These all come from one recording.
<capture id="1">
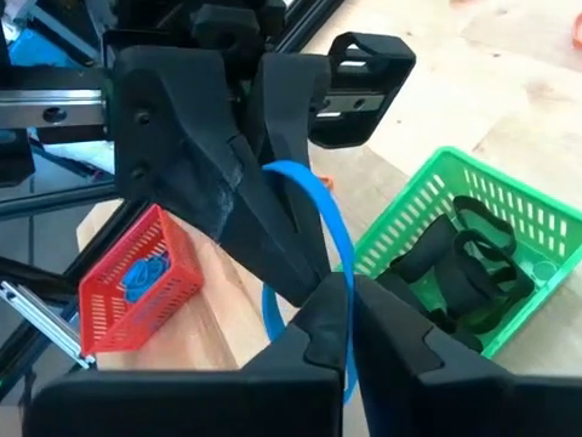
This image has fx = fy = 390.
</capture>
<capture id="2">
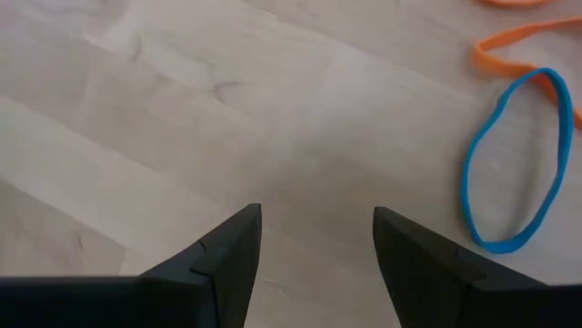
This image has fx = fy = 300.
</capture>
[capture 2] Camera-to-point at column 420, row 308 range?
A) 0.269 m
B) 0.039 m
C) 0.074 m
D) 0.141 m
C) 0.074 m
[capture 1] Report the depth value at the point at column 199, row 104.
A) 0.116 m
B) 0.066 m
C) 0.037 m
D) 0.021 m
A) 0.116 m
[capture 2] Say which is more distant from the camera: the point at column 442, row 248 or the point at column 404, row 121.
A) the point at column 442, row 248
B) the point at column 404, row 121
B) the point at column 404, row 121
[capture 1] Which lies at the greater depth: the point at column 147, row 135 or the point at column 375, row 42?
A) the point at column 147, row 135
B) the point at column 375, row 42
B) the point at column 375, row 42
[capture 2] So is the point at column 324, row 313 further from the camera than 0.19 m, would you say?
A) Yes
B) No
B) No
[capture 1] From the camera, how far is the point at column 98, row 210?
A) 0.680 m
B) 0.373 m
A) 0.680 m
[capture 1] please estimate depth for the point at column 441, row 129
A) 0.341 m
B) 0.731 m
A) 0.341 m
